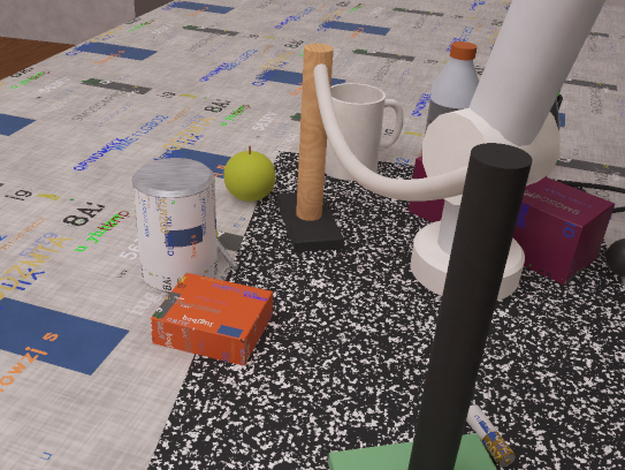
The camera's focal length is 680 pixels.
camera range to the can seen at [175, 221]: 23.7 inches
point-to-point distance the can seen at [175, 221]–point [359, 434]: 9.6 inches
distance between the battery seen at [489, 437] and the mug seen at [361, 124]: 17.2 inches
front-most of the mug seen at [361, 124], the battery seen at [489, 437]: the battery
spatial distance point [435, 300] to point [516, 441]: 7.0 inches
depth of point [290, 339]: 23.6 inches
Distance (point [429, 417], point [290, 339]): 8.5 inches
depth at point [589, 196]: 28.0 inches
